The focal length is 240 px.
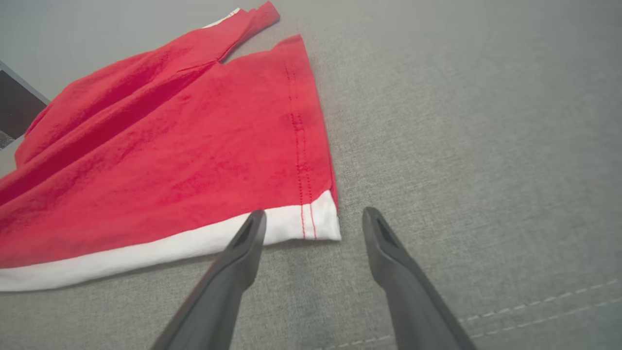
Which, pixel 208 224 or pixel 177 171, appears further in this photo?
pixel 177 171

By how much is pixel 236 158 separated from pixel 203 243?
5.4cm

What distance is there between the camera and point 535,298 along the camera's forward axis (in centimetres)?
8.5

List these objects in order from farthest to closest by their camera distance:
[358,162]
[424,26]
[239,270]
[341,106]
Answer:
[424,26]
[341,106]
[358,162]
[239,270]

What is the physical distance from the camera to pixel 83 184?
0.570ft

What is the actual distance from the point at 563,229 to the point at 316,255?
98 mm

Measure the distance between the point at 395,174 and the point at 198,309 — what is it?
99 mm

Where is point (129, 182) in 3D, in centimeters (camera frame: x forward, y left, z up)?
(16.3, 12.5, 0.9)

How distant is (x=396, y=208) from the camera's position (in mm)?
112

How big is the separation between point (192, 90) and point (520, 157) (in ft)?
0.706

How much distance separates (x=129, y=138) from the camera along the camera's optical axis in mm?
181

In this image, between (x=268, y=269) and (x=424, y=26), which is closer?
(x=268, y=269)

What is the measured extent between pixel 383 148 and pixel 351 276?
2.65 inches

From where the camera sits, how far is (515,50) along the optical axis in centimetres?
13.1

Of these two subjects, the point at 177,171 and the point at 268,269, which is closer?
the point at 268,269

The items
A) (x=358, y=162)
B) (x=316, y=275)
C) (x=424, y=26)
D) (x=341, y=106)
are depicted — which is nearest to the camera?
(x=316, y=275)

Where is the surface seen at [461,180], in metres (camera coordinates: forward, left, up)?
(0.106, -0.067, 0.007)

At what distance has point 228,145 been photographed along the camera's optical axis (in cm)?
15.7

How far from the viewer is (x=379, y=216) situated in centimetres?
9.6

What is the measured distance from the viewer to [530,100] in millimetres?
111

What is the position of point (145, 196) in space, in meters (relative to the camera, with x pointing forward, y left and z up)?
(0.154, 0.107, -0.001)

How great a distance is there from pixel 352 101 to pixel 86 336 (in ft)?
0.690

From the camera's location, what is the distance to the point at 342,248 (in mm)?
108
